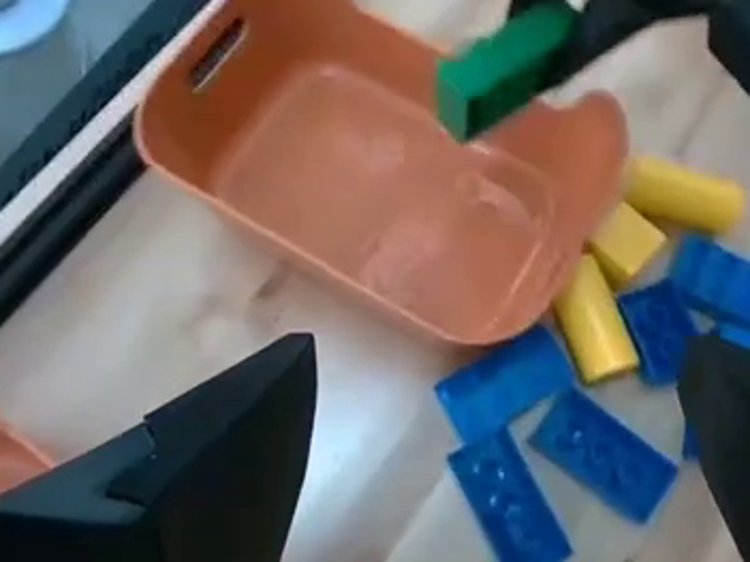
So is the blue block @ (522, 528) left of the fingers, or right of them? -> right
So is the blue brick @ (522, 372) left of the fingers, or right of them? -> right
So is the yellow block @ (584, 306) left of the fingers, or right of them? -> right
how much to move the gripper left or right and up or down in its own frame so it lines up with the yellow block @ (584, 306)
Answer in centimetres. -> 6.3 centimetres to the right and 9.0 centimetres down
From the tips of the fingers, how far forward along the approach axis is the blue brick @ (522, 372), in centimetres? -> approximately 20.1 centimetres
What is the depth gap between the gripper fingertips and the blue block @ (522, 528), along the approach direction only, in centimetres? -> approximately 15.6 centimetres
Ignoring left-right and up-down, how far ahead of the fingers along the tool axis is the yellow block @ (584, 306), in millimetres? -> approximately 219 millimetres
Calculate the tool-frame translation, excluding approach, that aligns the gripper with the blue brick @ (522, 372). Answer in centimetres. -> 3.1 centimetres to the right and 11.8 centimetres down
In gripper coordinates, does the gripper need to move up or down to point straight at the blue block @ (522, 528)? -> down
